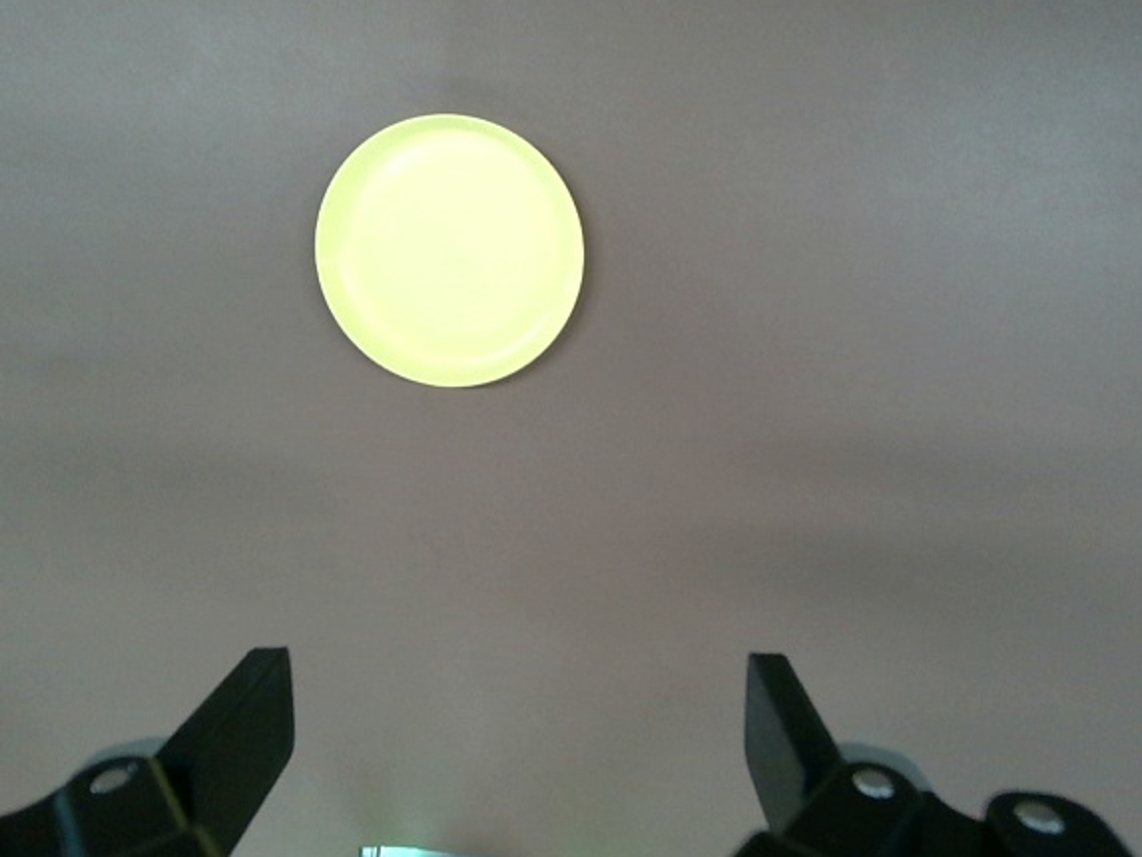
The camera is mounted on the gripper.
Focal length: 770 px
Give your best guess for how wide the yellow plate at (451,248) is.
7 inches
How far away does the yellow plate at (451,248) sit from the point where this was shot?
21 inches
